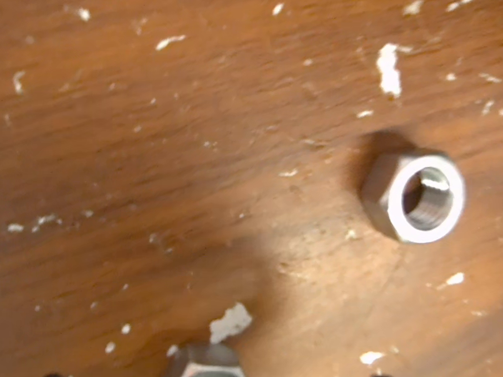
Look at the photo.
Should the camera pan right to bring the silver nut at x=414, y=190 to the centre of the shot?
yes

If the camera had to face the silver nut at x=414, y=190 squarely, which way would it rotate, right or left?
right

